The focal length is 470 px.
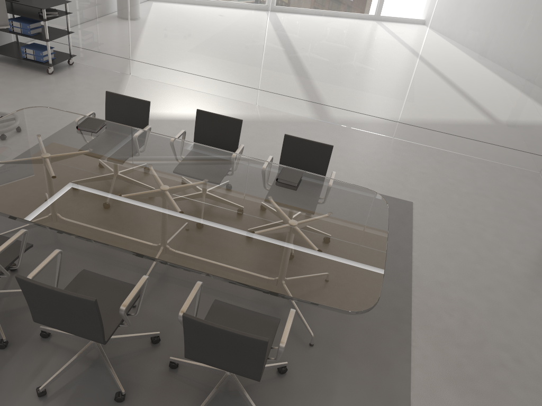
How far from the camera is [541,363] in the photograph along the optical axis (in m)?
3.31

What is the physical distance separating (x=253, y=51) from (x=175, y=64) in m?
1.14

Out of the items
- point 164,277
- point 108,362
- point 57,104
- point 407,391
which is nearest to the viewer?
point 108,362

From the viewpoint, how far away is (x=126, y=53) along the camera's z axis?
21.3 feet

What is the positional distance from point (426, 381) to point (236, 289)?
1435mm

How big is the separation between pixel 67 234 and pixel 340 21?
4.21m

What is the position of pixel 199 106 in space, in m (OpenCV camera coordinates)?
(-0.93, -1.26, 6.10)

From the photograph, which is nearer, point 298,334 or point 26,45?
point 298,334

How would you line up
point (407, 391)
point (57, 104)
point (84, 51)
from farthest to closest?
point (84, 51)
point (57, 104)
point (407, 391)

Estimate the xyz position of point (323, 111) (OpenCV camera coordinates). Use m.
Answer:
(0.70, -1.21, 6.20)

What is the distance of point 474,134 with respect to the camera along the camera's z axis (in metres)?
5.85

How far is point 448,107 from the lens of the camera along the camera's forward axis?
5764 mm

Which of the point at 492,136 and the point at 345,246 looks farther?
the point at 492,136

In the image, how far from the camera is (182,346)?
300 centimetres

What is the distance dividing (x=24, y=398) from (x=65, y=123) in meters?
2.07

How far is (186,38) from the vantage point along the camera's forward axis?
616 cm

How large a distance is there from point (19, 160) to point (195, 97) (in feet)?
11.2

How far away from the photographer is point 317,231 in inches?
118

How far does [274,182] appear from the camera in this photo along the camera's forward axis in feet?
11.2

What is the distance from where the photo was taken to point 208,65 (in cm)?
628

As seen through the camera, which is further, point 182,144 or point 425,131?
point 425,131

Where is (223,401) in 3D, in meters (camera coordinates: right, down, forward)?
(-0.28, 1.15, 2.73)

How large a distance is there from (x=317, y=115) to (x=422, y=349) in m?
3.72
